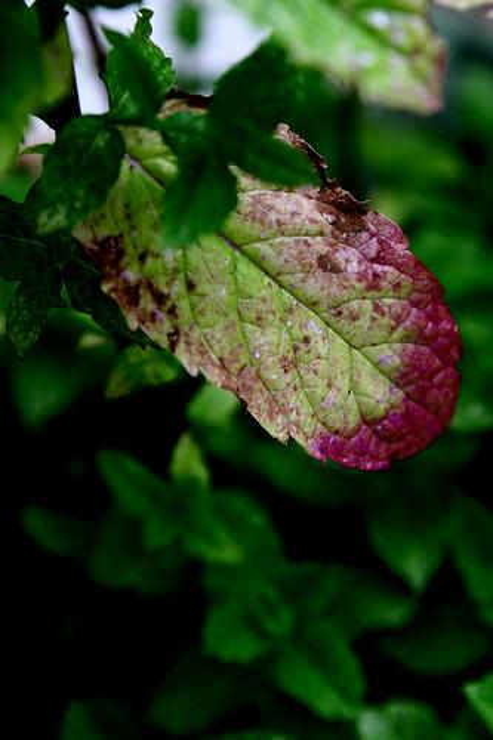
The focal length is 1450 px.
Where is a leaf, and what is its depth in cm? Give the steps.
Location: (293, 314)
Endpoints: (101, 210), (453, 403)
Size in pixels = √((453 - 101)² + (403 - 210)²) = 401 px
True size ≈ 5.2 cm
Depth = focal length × true size / size in pixels = 1450 × 5.2 / 401 = 18.8 cm
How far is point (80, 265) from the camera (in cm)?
19.8
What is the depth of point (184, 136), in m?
0.167
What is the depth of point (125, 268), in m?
0.181
